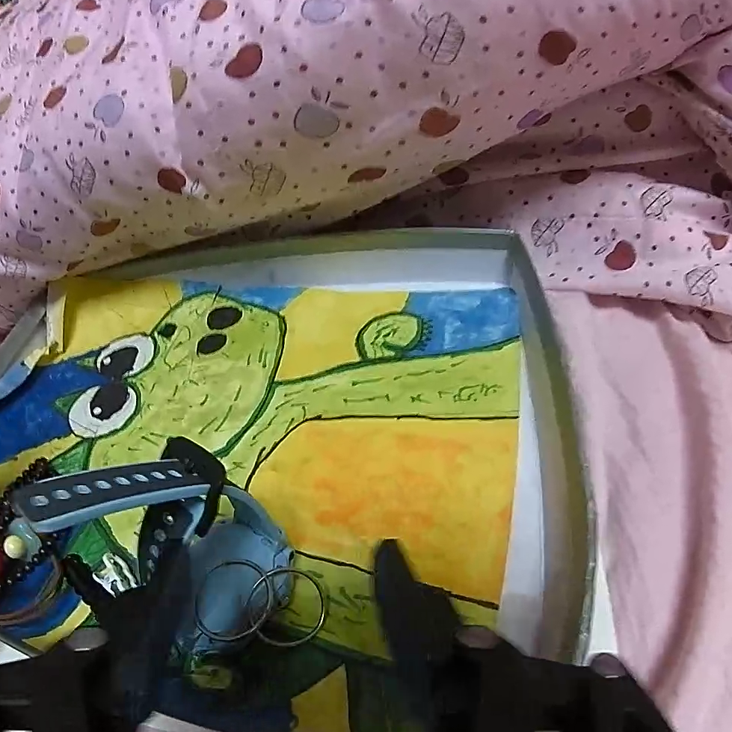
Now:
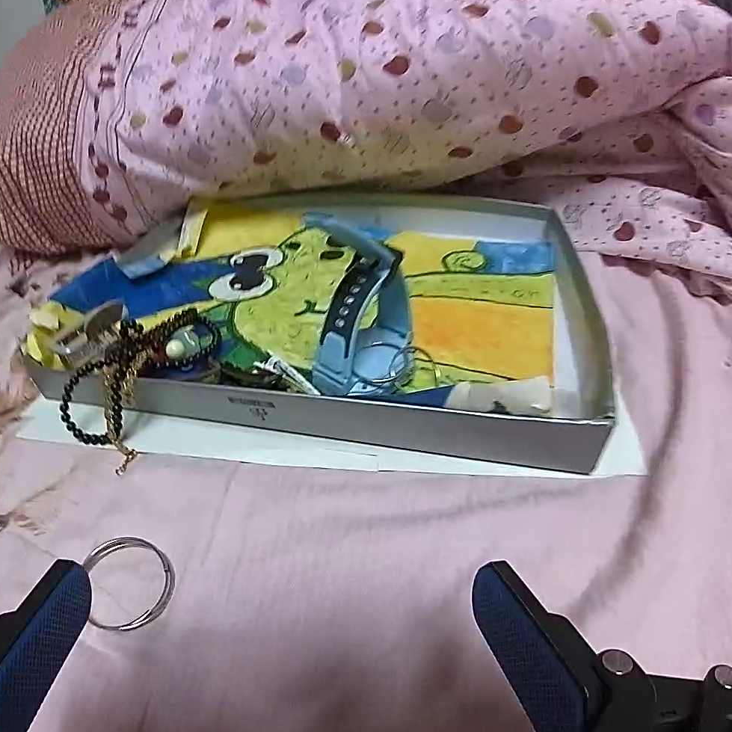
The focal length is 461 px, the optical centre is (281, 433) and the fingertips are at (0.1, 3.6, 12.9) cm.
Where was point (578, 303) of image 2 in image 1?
[552, 407]
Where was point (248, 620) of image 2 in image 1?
out of view
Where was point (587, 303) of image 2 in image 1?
[563, 412]
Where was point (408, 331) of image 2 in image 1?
[281, 524]
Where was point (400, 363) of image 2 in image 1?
[261, 599]
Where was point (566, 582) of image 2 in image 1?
out of view
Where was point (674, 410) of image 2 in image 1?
[682, 620]
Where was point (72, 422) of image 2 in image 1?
out of view
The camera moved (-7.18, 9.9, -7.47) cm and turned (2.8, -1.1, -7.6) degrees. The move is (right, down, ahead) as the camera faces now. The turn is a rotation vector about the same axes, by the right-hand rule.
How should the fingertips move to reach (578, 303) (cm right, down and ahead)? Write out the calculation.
In image 1: (552, 407)
Lens distortion: too large to triangulate
Estimated depth ≈ 23.1 cm
Right of the camera ≈ 18.2 cm
Down from the camera ≈ -8.0 cm
Offset = (right, down, depth) − fingertips = (18.2, -8.0, 23.1) − (0.1, 3.6, 12.9) = (18.1, -11.6, 10.2) cm
If I closed now, would that point be between the fingertips? no
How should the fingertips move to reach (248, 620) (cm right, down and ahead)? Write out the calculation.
In image 1: out of view, so can't triangulate
Estimated depth ≈ 16.2 cm
Right of the camera ≈ -1.2 cm
Down from the camera ≈ 7.0 cm
Offset = (right, down, depth) − fingertips = (-1.2, 7.0, 16.2) − (0.1, 3.6, 12.9) = (-1.3, 3.4, 3.3) cm
If I closed now, would that point be between the fingertips? no
